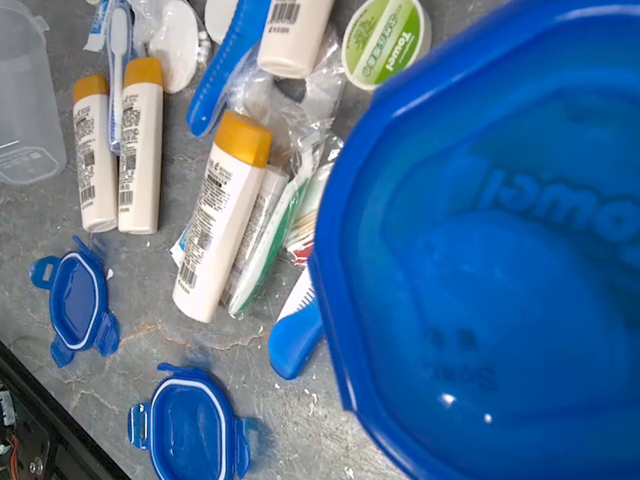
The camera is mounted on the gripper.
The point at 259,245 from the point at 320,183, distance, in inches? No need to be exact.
They're about 2 inches apart.

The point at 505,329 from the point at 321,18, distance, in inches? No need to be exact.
They're about 9 inches apart.

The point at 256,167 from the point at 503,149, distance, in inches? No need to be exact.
They're about 7 inches apart.

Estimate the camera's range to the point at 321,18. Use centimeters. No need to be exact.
Around 27 centimeters.

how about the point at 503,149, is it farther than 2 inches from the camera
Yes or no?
yes

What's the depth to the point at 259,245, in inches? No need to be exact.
Maybe 11 inches.

